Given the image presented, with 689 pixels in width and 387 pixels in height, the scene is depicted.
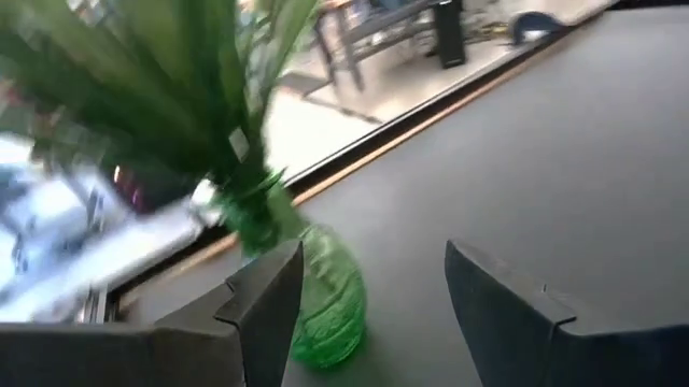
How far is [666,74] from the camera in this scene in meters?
0.38

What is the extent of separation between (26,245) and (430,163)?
3.60 meters

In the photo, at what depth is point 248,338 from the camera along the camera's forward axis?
0.06 metres

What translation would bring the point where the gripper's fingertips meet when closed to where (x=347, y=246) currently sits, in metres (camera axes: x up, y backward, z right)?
(-0.026, -0.207, -0.010)

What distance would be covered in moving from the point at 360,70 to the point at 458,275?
162.92 inches

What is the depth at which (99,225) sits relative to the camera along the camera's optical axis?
285.7cm

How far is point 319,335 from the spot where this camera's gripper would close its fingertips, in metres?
0.12

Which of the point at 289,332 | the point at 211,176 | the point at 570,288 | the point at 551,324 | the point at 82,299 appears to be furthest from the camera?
the point at 82,299

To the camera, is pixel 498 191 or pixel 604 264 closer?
pixel 604 264

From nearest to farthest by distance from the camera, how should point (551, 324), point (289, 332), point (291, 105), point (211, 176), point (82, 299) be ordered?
point (551, 324)
point (289, 332)
point (211, 176)
point (82, 299)
point (291, 105)

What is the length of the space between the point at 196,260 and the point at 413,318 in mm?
251

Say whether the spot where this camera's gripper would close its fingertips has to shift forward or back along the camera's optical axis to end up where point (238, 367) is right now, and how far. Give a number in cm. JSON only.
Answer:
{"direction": "back", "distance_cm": 5.1}

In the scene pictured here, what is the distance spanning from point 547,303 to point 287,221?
13.9 cm

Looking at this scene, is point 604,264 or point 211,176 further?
point 604,264

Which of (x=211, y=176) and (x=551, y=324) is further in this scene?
(x=211, y=176)

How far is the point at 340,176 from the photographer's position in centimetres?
42.0

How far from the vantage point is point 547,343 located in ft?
0.20

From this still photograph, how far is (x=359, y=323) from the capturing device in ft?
0.71

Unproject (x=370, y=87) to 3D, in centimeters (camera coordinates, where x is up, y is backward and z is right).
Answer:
(113.2, -361.1, 24.9)

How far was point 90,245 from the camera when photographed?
2.64 metres

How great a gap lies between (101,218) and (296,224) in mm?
3389

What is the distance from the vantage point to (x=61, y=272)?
2.43 meters

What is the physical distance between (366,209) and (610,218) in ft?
0.66

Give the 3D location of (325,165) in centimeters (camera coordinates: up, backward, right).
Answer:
(3.9, -43.4, -2.6)

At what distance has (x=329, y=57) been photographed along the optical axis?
403.5cm

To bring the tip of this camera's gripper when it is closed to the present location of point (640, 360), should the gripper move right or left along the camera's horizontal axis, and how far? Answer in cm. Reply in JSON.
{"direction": "right", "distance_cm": 2.7}

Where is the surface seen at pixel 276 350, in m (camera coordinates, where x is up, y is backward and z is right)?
(-0.035, -0.079, -0.016)
